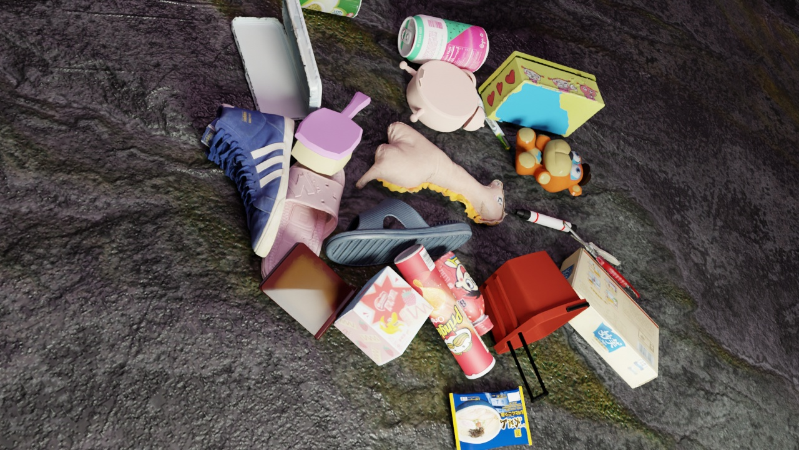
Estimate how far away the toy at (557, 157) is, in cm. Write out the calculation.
Opposite edges: (516, 134), (590, 178)
True size across the view ~ 16.8 cm
Size in pixels = sqrt((590 - 516)**2 + (178 - 134)**2) = 86 px
Focal length ~ 570 px
Depth = focal length * true size / size in pixels = 570 * 16.8 / 86 = 111.3 cm
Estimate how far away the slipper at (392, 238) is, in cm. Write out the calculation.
Opposite edges: (324, 248), (471, 230)
True size across the view ~ 23.2 cm
Size in pixels = sqrt((471 - 324)**2 + (248 - 230)**2) = 148 px
Depth = focal length * true size / size in pixels = 570 * 23.2 / 148 = 89.4 cm
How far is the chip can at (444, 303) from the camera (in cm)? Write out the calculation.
Opposite edges: (405, 249), (485, 374)
True size across the view ~ 22.2 cm
Size in pixels = sqrt((485 - 405)**2 + (374 - 249)**2) = 148 px
Depth = focal length * true size / size in pixels = 570 * 22.2 / 148 = 85.5 cm
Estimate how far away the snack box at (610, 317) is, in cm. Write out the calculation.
Opposite edges: (560, 267), (658, 368)
True size across the view ~ 24.6 cm
Size in pixels = sqrt((658 - 560)**2 + (368 - 267)**2) = 141 px
Depth = focal length * true size / size in pixels = 570 * 24.6 / 141 = 99.4 cm
